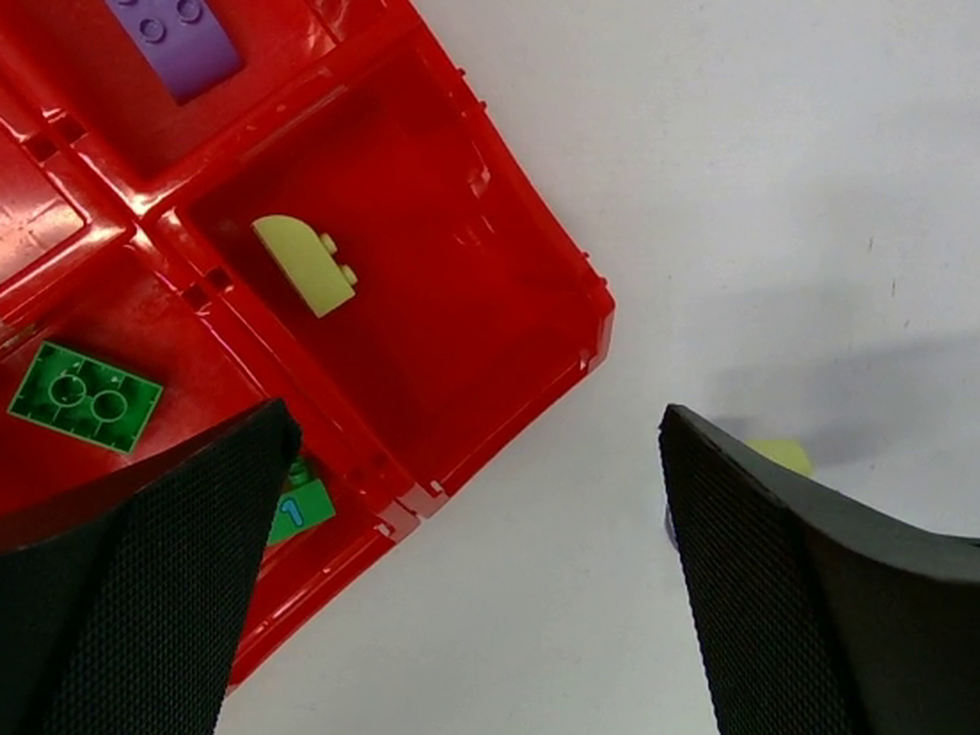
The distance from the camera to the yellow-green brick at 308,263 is 288 mm.
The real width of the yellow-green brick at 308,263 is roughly 24 mm.
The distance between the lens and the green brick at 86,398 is 277 mm.
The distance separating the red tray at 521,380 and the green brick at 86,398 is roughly 185 mm.
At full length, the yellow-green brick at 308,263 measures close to 45 mm.
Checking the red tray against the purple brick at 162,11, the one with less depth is the purple brick.
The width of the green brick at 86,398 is 32 mm.
